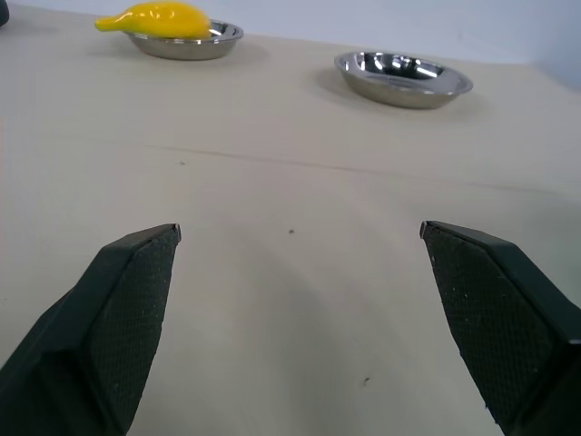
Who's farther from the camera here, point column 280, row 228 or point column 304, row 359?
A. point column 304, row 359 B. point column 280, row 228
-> B.
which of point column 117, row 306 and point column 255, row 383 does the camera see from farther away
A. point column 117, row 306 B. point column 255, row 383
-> B.
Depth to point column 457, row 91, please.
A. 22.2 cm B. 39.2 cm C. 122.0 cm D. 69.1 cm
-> B.
